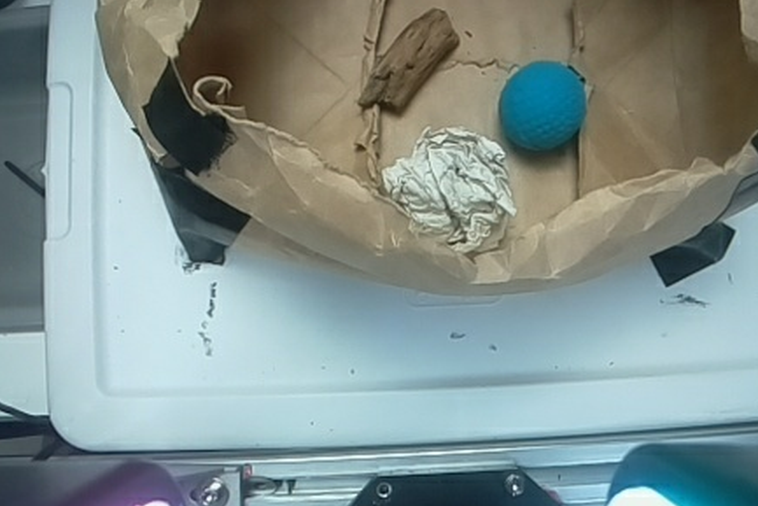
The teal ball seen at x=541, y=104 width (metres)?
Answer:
0.039
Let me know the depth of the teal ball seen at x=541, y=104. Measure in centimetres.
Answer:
26.3
